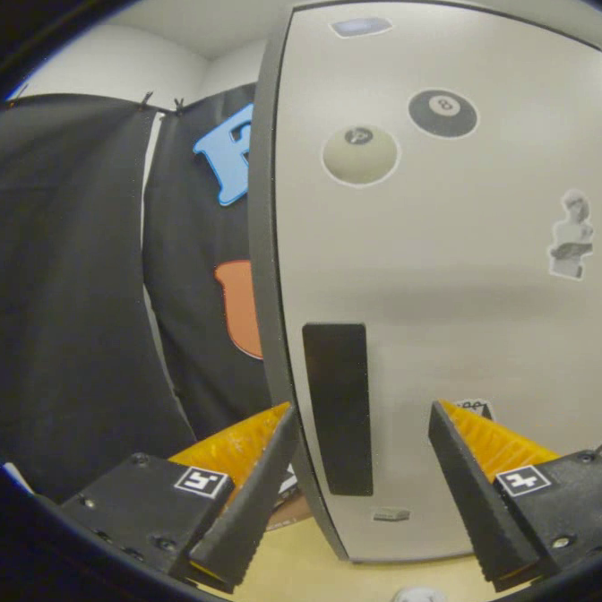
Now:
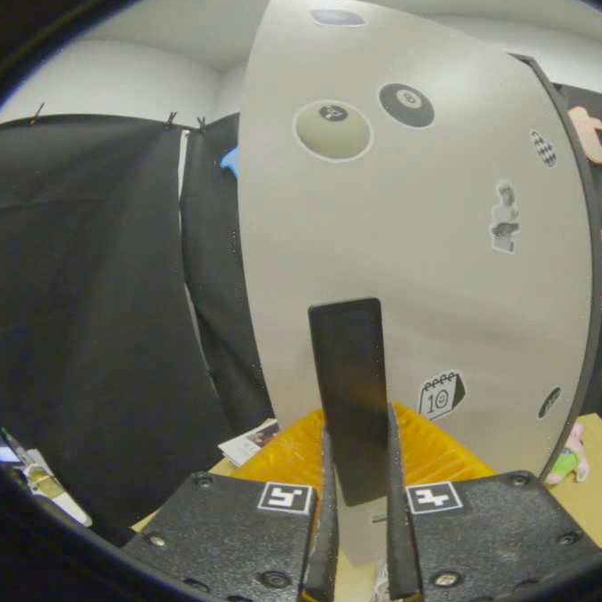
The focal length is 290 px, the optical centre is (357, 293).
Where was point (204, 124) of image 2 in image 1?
[181, 107]
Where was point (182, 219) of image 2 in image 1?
[145, 211]
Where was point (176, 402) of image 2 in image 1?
[139, 427]
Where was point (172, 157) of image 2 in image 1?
[141, 141]
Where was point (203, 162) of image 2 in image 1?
[175, 148]
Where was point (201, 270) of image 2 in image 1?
[163, 273]
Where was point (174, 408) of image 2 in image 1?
[138, 433]
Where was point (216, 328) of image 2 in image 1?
[180, 342]
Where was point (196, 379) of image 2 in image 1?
[161, 401]
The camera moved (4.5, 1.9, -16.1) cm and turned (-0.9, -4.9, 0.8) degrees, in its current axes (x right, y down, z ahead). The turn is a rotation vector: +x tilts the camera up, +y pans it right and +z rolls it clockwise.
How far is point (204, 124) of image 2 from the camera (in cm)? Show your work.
In image 1: (181, 107)
Lens distortion: too large to triangulate
Depth by eye ~ 92.1 cm
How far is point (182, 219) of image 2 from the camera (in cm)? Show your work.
In image 1: (145, 211)
Lens distortion: too large to triangulate
Depth by eye ~ 92.7 cm
